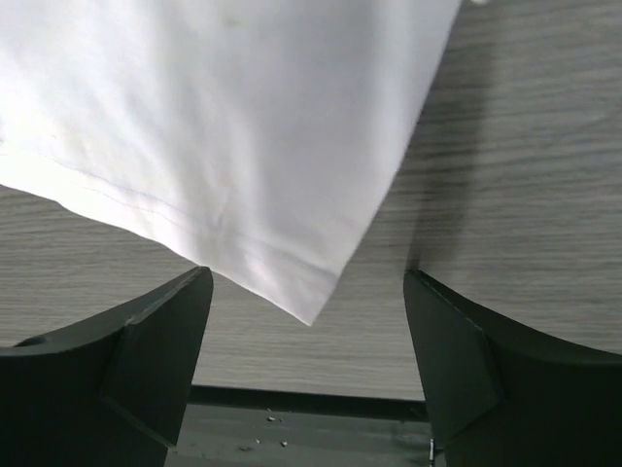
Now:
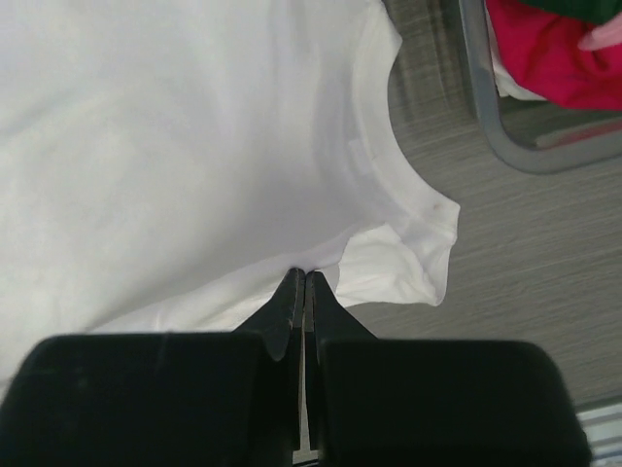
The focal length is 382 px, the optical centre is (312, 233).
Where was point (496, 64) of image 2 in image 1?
out of view
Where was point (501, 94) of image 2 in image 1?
out of view
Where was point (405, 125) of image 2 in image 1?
out of view
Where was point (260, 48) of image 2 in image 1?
out of view
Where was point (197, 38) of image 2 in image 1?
out of view
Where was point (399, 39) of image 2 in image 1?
out of view
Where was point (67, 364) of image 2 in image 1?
on the gripper
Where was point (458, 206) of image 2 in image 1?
out of view
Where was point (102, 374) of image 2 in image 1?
on the gripper
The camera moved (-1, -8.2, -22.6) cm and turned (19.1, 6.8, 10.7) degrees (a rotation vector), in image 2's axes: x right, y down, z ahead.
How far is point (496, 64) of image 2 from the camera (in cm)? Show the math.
Same point in image 1: out of view, so can't triangulate
Depth by eye ≈ 26.5 cm
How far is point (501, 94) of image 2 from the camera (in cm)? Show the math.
Same point in image 1: out of view, so can't triangulate
Depth by eye ≈ 29.3 cm
